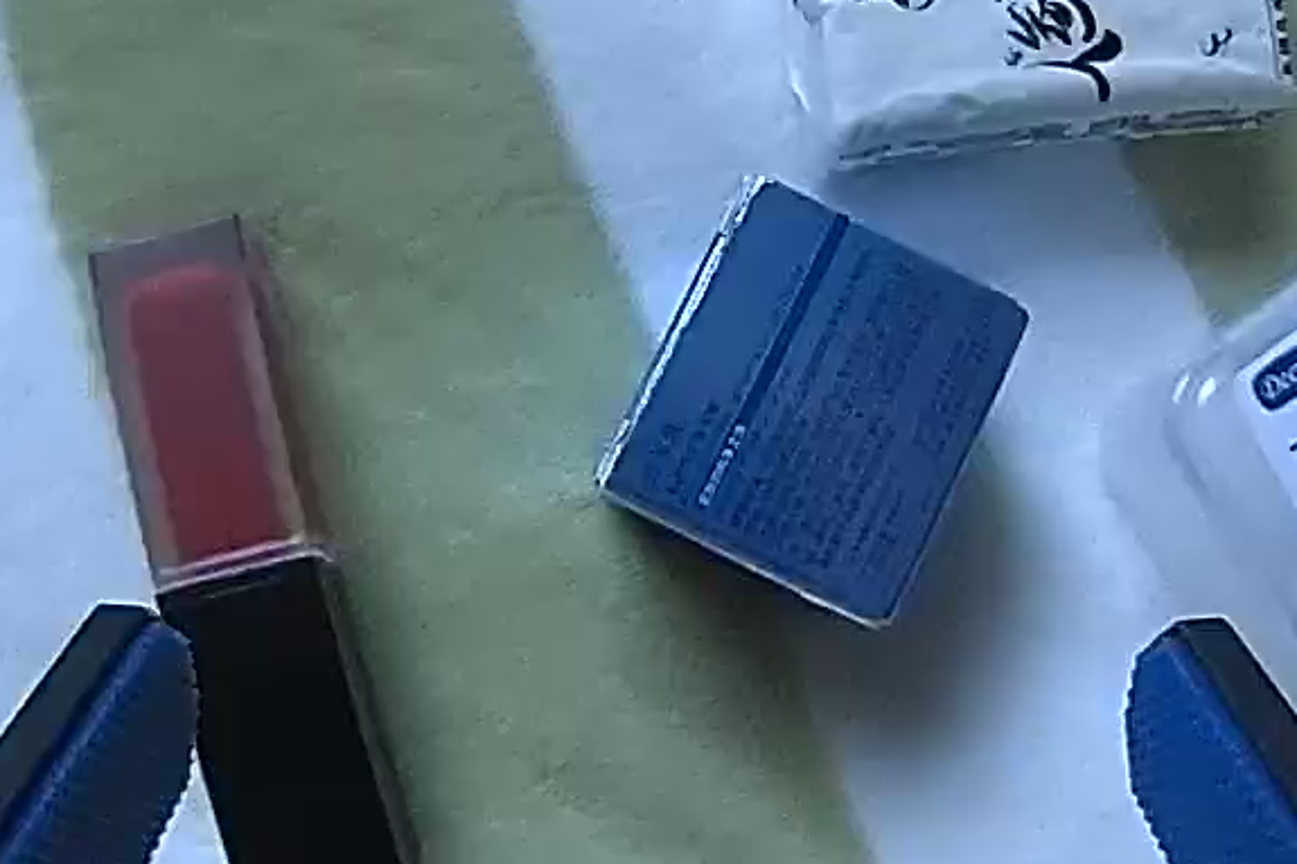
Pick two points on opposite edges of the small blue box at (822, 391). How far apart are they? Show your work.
True size: about 4.0 cm
Edge pixels: (737, 567), (895, 240)
Size in pixels = sqrt((895 - 737)^2 + (567 - 240)^2) = 363 px
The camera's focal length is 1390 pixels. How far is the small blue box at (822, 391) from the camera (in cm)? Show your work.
Distance = focal length * true size / size in pixels = 1390 * 4.0 / 363 = 15.3 cm
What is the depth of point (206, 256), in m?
0.166
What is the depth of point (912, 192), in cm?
17.7
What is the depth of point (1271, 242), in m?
0.177
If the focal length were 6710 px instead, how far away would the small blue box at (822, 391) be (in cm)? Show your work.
Distance = focal length * true size / size in pixels = 6710 * 4.0 / 363 = 73.9 cm
